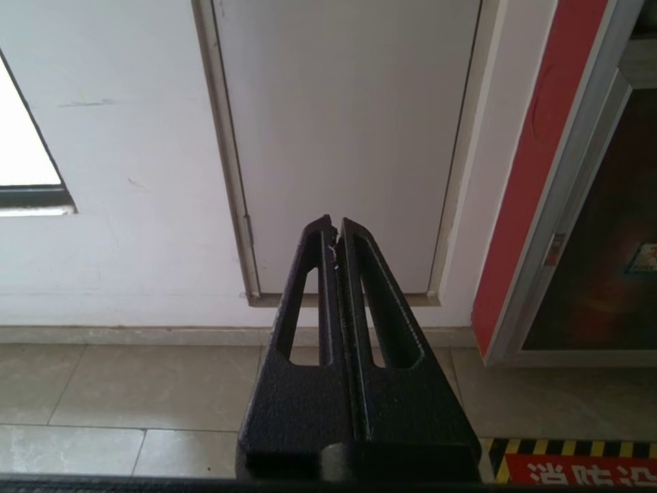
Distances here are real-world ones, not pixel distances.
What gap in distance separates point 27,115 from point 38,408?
2.808 ft

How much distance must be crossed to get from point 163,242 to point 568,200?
93.9 cm

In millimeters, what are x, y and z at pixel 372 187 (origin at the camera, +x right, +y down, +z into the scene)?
(104, -144, 1088)

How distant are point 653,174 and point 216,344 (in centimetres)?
118.7

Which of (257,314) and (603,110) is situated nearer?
(603,110)

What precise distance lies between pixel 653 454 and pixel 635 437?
0.047 m

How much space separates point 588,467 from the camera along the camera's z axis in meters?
1.140

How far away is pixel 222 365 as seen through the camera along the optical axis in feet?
4.470

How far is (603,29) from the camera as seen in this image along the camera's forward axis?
2.221ft

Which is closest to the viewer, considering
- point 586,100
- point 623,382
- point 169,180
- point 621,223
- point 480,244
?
point 586,100

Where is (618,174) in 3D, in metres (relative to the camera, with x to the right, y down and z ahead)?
(0.511, -0.127, 0.824)

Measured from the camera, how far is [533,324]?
1091 mm

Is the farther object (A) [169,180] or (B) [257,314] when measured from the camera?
(B) [257,314]

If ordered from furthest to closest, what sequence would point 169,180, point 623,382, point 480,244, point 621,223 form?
point 623,382
point 480,244
point 169,180
point 621,223

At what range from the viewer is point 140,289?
1.279 m

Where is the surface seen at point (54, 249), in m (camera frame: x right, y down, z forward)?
(-0.763, 0.008, 1.178)

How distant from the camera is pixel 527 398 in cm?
126.2

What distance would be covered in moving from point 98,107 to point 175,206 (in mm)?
281

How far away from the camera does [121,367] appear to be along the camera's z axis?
1.358m

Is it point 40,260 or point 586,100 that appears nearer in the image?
point 586,100

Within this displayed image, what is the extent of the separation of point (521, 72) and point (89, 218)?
1045mm

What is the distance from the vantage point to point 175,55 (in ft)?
2.786

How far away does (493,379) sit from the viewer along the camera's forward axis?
1.304 metres
